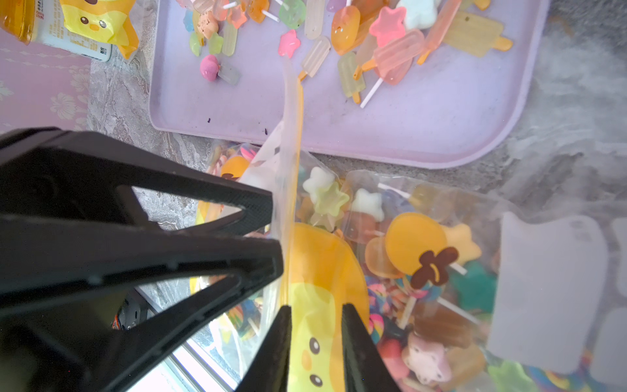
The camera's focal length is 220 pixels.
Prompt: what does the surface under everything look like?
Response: grey, marble-like surface

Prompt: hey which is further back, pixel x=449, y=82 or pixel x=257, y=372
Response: pixel x=449, y=82

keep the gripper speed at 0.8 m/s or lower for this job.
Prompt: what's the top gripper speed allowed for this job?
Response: 0.8 m/s

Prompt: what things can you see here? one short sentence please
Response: there's a pale purple tray, lots of small colourful popsicle and star shaped charms, some plastic bags, and black gripper fingers.

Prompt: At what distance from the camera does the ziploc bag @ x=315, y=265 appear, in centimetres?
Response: about 12.0 centimeters

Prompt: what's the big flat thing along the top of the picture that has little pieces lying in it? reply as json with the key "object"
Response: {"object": "tray"}

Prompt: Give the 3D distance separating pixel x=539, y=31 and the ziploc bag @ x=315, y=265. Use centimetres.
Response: about 14.6 centimeters

